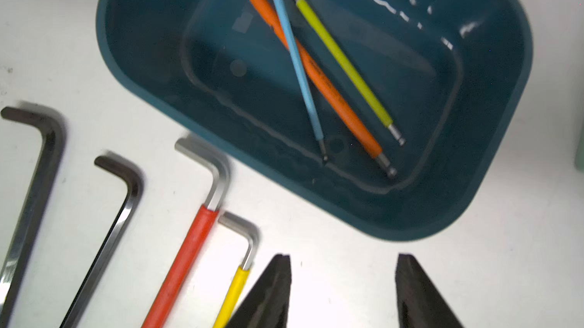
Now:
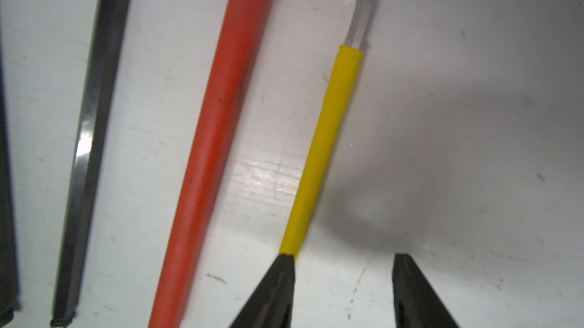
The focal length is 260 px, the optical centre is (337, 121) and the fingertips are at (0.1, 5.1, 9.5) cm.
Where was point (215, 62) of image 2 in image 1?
[172, 266]
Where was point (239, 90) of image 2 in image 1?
[181, 284]
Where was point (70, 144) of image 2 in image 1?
[65, 304]
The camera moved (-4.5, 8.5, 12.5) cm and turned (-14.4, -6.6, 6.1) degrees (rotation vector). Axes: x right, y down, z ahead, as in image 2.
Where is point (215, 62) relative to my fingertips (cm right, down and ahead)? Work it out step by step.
Same point in image 1: (172, 266)
Lens distortion: small, but non-square pixels can throw off triangulation
Estimated depth ~ 10.2 cm
Right of the camera = (x - centre x) * depth / focal length = (215 - 337) * 10.2 / 260 = -4.8 cm
Down from the camera = (y - centre y) * depth / focal length = (62 - 121) * 10.2 / 260 = -2.3 cm
From the fingertips = (right, down, depth) - fingertips = (-4.8, -2.3, 10.2) - (0.1, 5.1, 9.5) = (-4.9, -7.4, 0.7) cm
Between the fingers? no
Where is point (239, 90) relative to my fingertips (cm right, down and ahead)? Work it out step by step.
Same point in image 1: (181, 284)
Lens distortion: small, but non-square pixels can throw off triangulation
Estimated depth ~ 10.6 cm
Right of the camera = (x - centre x) * depth / focal length = (239 - 337) * 10.6 / 260 = -4.0 cm
Down from the camera = (y - centre y) * depth / focal length = (90 - 121) * 10.6 / 260 = -1.3 cm
From the fingertips = (right, down, depth) - fingertips = (-4.0, -1.3, 10.6) - (0.1, 5.1, 9.5) = (-4.1, -6.4, 1.1) cm
Between the fingers? no
